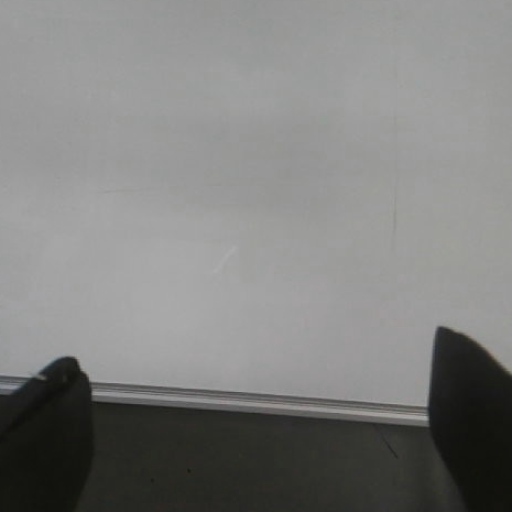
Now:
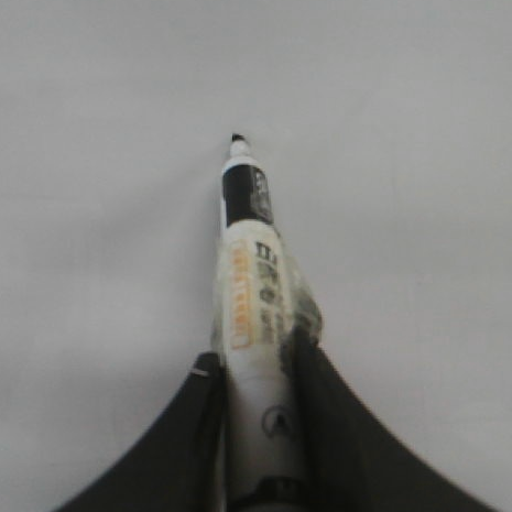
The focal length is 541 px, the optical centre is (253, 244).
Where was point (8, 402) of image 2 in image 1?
[75, 124]
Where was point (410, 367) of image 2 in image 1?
[384, 96]
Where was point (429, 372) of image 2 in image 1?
[398, 101]
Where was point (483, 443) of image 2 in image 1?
[437, 167]
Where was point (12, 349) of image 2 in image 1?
[82, 74]
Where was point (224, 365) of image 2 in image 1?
on the gripper
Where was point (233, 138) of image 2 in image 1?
out of view
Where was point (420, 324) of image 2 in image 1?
[392, 56]
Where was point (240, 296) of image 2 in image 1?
out of view
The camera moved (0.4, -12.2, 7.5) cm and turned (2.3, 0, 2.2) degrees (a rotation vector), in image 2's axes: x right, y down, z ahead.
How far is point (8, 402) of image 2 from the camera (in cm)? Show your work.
Same point in image 1: (75, 124)
Lens distortion: small
With the camera's turn undone = (75, 124) rotated by (-2.3, 0, -2.2) degrees = (72, 153)
Disparity in y = 153 - 402 = -249 px
Pixels from centre = 153 - 244 = -91 px
Depth = (focal length × move down - pixels from centre × move ahead) / disparity = (541 × (-12.2) - (-91) × 7.5) / (-249) = (-6600.2 - (-682.5)) / (-249) = -5917.7 / (-249) = 23.8 cm
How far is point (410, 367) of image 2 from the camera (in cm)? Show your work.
Same point in image 1: (384, 96)
Lens distortion: small
With the camera's turn undone = (384, 96) rotated by (-2.3, 0, -2.2) degrees = (377, 114)
Disparity in y = 114 - 367 = -253 px
Pixels from centre = 114 - 244 = -130 px
Depth = (focal length × move down - pixels from centre × move ahead) / disparity = (541 × (-12.2) - (-130) × 7.5) / (-253) = (-6600.2 - (-975)) / (-253) = -5625.2 / (-253) = 22.2 cm
